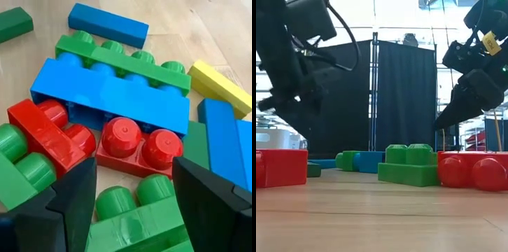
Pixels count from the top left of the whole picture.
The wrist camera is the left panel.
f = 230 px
camera range to the spot at pixel (215, 99): 24 cm
the green studded block at (131, 211) depth estimate: 14 cm
the red two-stud block at (131, 143) vs the spot at pixel (216, 35) closest: the red two-stud block at (131, 143)
measured distance the red two-stud block at (131, 143) to the green studded block at (131, 211): 4 cm
the spot at pixel (200, 41) minus the spot at pixel (12, 151) depth: 14 cm
